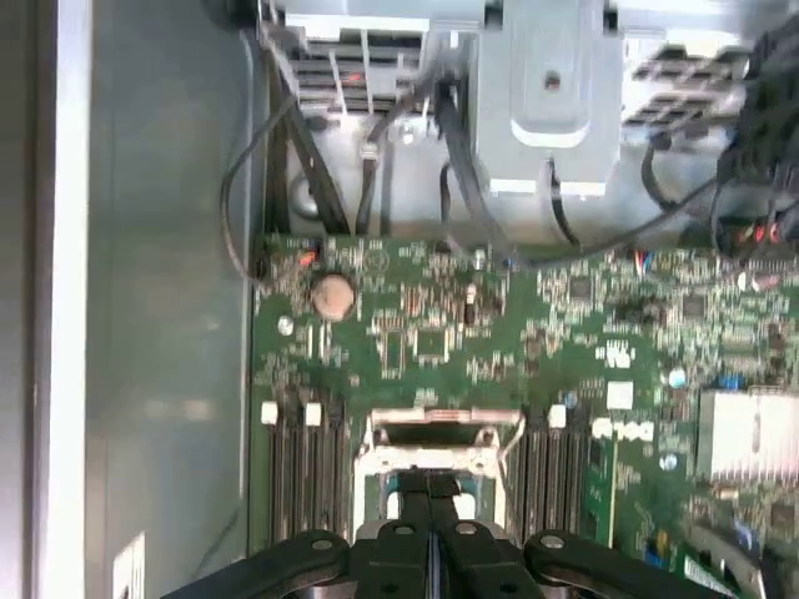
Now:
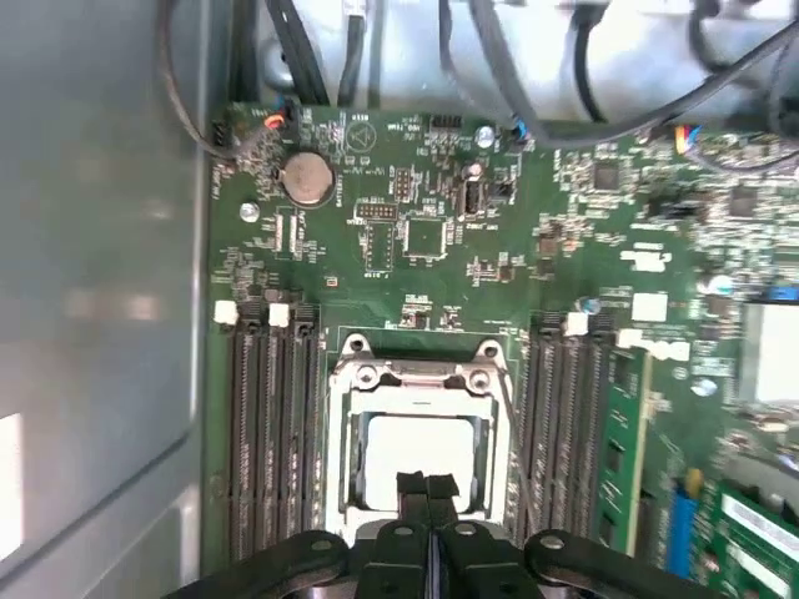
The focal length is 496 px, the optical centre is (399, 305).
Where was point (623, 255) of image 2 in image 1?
[597, 353]
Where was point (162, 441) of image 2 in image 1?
[221, 525]
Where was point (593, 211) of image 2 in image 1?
[570, 318]
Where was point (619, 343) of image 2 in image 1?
[593, 432]
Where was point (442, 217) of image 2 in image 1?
[445, 326]
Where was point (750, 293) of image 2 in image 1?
[703, 382]
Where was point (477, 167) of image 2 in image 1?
[473, 287]
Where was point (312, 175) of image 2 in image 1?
[337, 294]
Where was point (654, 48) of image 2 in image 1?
[618, 177]
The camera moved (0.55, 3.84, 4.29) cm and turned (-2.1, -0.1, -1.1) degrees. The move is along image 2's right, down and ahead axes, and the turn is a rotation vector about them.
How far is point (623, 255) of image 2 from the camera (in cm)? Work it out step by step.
Match in image 1: (597, 353)
Lens distortion: small
Corrected for the turn = (597, 353) rotated by (2.1, 0.1, 1.1) degrees = (597, 339)
Parallax in y = 339 - 255 = 84 px
Pixels from centre = 339 - 305 = 34 px
Depth = (focal length * move down - pixels from centre * move ahead) / parallax = (496 * 3.84 - 34 * 4.29) / 84 = (1904.64 - 145.86) / 84 = 1758.78 / 84 = 20.9 cm
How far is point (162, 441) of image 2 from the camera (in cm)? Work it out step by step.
Match in image 1: (221, 525)
Lens distortion: small
Corrected for the turn = (221, 525) rotated by (2.1, 0.1, 1.1) degrees = (221, 500)
Parallax in x = 221 - 162 = 59 px
Pixels from centre = 221 - 399 = -178 px
Depth = (focal length * move right - pixels from centre * move ahead) / parallax = (496 * 0.55 - (-178) * 4.29) / 59 = (272.8 - (-763.62)) / 59 = 1036.42 / 59 = 17.6 cm
